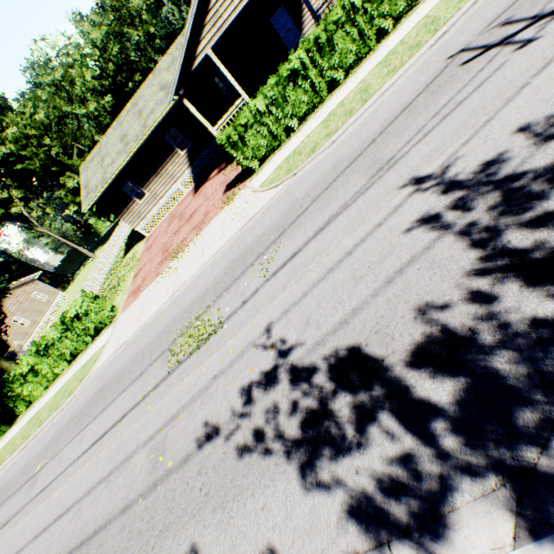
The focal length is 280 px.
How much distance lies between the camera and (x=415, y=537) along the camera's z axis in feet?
9.21

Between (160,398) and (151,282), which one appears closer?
(160,398)

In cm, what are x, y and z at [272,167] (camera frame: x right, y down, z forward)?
(-20, -456, 1155)

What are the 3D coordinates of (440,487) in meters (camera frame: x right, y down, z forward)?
(1.70, 2.20, 2.89)

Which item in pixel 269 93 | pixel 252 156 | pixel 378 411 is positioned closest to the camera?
pixel 378 411

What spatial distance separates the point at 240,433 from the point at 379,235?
4.58 m

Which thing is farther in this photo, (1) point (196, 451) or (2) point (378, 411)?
(1) point (196, 451)

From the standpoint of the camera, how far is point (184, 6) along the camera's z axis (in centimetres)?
3956

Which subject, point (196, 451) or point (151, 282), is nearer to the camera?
point (196, 451)

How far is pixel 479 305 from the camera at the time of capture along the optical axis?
3.59 metres

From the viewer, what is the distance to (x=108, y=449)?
7.99 m

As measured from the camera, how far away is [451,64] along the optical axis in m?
7.05

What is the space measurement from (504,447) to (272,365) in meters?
3.59

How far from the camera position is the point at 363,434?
12.0ft

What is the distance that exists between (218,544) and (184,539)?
0.87 metres

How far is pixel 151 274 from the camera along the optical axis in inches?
615

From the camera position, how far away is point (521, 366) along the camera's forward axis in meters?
2.98

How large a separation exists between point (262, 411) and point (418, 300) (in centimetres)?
326

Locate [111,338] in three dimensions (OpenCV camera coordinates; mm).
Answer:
(-8285, 3050, 13844)

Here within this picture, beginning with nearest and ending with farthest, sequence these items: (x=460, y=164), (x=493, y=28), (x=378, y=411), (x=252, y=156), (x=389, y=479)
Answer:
1. (x=389, y=479)
2. (x=378, y=411)
3. (x=460, y=164)
4. (x=493, y=28)
5. (x=252, y=156)

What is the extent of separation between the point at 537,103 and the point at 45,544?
49.1 ft

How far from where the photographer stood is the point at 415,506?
294 cm

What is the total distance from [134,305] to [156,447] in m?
9.42
